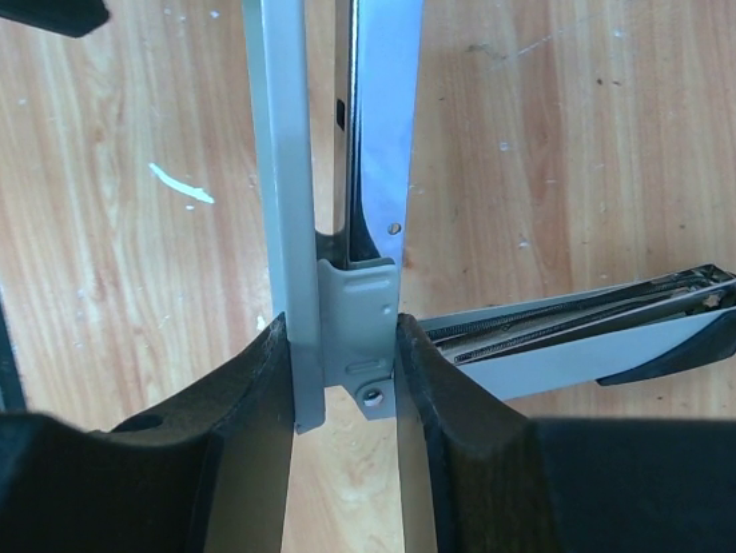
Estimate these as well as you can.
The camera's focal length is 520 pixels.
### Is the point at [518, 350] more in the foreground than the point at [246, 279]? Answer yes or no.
Yes.

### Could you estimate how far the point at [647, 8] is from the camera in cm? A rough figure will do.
18 centimeters.

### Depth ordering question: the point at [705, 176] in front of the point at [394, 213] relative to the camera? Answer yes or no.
No.

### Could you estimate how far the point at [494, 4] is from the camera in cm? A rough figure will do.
19 centimeters.

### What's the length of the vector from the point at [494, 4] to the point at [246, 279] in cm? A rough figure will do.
15 centimeters.

